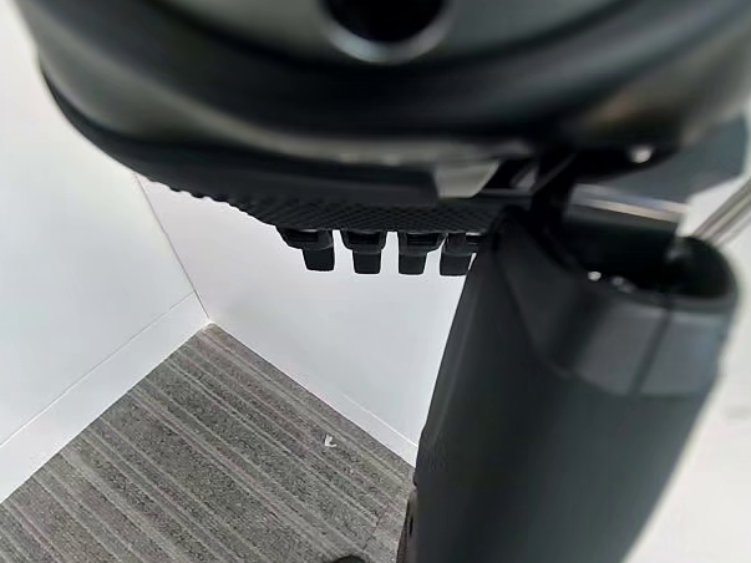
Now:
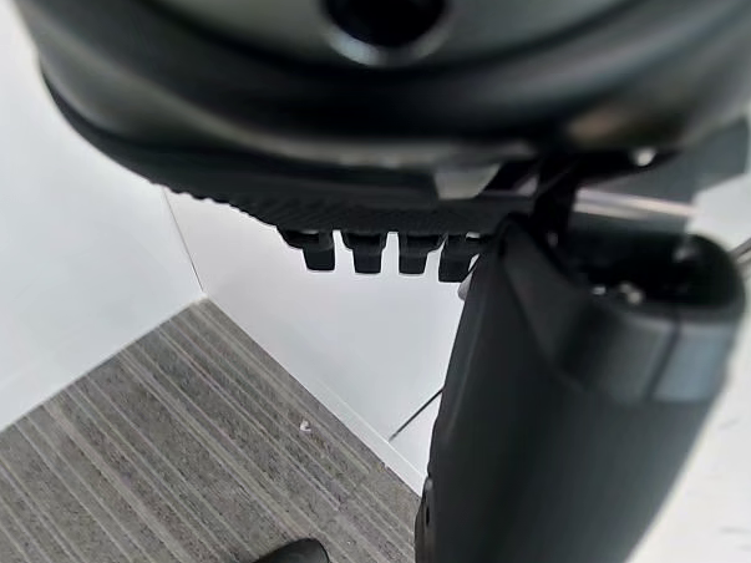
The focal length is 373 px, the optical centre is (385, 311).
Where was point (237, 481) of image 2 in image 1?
[267, 508]
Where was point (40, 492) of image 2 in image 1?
[66, 545]
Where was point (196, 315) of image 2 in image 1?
[204, 342]
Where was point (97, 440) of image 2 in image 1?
[119, 483]
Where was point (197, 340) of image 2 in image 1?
[209, 368]
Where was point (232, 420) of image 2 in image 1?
[254, 445]
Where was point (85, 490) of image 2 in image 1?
[112, 536]
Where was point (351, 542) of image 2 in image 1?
[395, 558]
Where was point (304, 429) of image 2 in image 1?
[329, 444]
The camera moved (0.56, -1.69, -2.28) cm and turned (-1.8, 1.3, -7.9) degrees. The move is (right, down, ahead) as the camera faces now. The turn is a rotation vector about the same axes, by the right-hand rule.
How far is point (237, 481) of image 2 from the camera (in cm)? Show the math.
In image 1: (267, 508)
Lens distortion: small
Without the rotation = (267, 508) rotated by (1.8, -1.3, 7.9) degrees = (234, 476)
Parallax in y = 476 - 481 = -5 px, too small to triangulate
Depth ≈ 57.0 cm
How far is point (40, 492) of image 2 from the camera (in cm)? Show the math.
In image 1: (66, 545)
Lens distortion: small
Without the rotation = (66, 545) rotated by (1.8, -1.3, 7.9) degrees = (28, 487)
Parallax in x = 28 - 40 = -12 px
Pixels from centre = 28 - 385 = -357 px
Depth = (focal length * move right - pixels from centre * move ahead) / parallax = (373 * 0.56 - (-357) * (-2.28)) / (-12) = (208.88 - 813.96) / (-12) = -605.08 / (-12) = 50.4 cm
